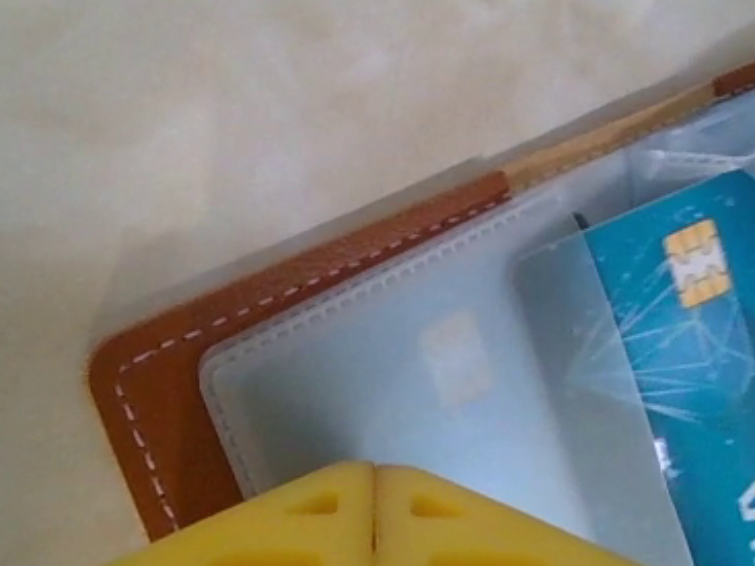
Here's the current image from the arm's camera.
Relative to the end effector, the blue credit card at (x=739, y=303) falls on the right.
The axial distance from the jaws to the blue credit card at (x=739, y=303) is 3 centimetres.
